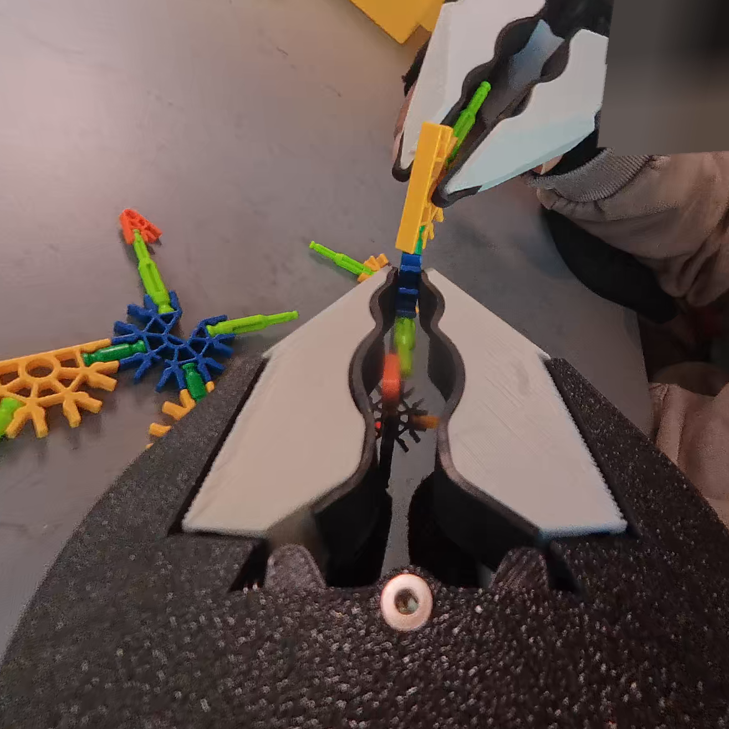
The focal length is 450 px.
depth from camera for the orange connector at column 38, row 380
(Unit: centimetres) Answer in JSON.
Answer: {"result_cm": 14.2}
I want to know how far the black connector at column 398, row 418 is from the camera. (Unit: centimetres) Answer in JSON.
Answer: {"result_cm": 13.7}
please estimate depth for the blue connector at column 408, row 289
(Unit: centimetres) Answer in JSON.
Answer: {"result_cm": 13.2}
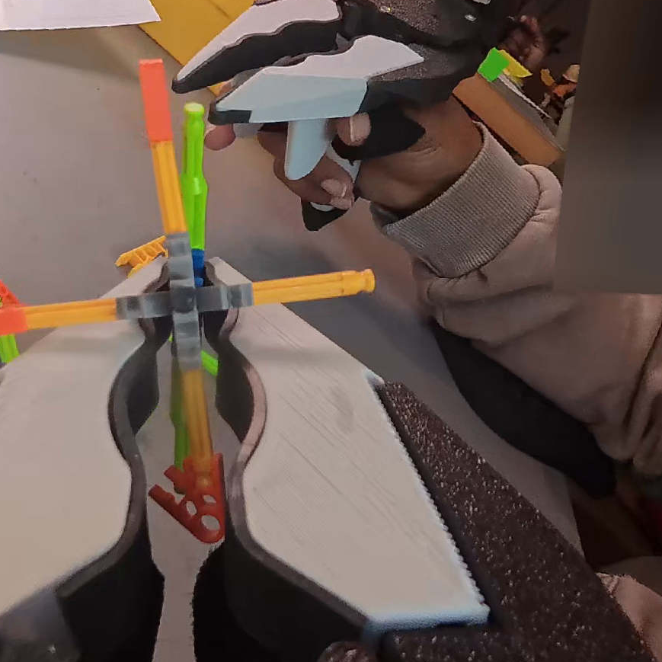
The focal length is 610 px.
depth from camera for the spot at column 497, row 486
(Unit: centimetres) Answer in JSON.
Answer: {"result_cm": 8.6}
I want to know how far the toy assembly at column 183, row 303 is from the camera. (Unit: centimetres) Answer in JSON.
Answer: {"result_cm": 10.3}
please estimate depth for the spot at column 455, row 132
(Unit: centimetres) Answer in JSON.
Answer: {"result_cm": 34.4}
